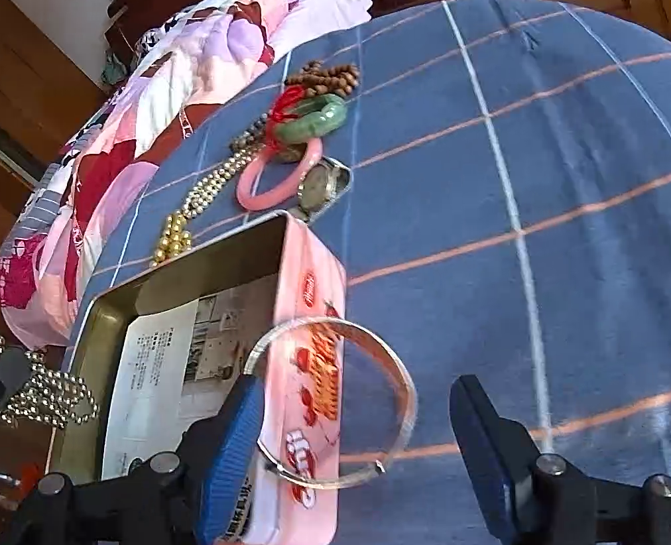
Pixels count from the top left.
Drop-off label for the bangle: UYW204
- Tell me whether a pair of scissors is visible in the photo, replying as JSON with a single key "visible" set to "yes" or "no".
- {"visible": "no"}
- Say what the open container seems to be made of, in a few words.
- Thin metal, like tinplate
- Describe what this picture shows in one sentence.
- A two-fingered gripper is near a silvery bangle by an open pink tin, with bracelets, beads and a watch lying beyond it on a blue checked cloth.
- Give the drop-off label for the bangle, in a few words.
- UYW204
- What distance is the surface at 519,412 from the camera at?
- Roughly 12.6 cm.
